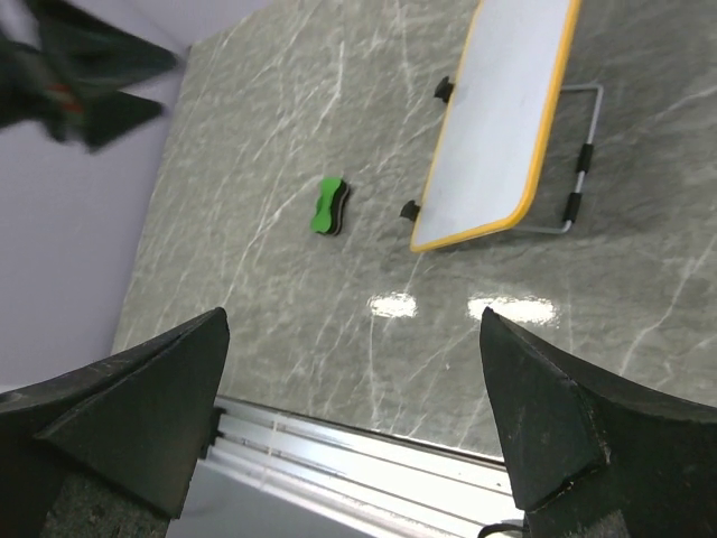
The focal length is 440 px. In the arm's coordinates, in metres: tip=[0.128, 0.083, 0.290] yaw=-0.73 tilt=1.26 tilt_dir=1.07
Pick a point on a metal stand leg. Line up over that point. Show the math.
Metal stand leg: pixel (586, 154)
Going straight down, the gripper lands at: (563, 375)
Gap right in the image ≈ 0.046 m
Gap up in the image ≈ 0.197 m
Image right, in the arm's axes = (cos(yaw), sin(yaw)) = (cos(-0.73), sin(-0.73)) = (0.745, -0.667)
Image up, in the arm's axes = (-sin(yaw), cos(yaw)) = (0.667, 0.745)
Move = gap right × image right + gap up × image up = 0.046 × (0.745, -0.667) + 0.197 × (0.667, 0.745) = (0.166, 0.116) m
New position = tip + move = (0.128, 0.083) + (0.166, 0.116) = (0.294, 0.199) m
Length of the move = √(0.166² + 0.116²) = 0.203 m
Lined up before the move (within 0.02 m)? 0.203 ≥ 0.02, so no
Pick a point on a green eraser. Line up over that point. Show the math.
Green eraser: pixel (327, 223)
Going straight down, the gripper lands at: (563, 375)
Gap right in the image ≈ -0.248 m
Gap up in the image ≈ 0.194 m
Image right, in the arm's axes = (cos(yaw), sin(yaw)) = (cos(-0.73), sin(-0.73)) = (0.745, -0.667)
Image up, in the arm's axes = (-sin(yaw), cos(yaw)) = (0.667, 0.745)
Move = gap right × image right + gap up × image up = -0.248 × (0.745, -0.667) + 0.194 × (0.667, 0.745) = (-0.055, 0.310) m
New position = tip + move = (0.128, 0.083) + (-0.055, 0.310) = (0.073, 0.393) m
Length of the move = √((-0.055)² + 0.310²) = 0.315 m
Lined up before the move (within 0.02 m)? 0.315 ≥ 0.02, so no
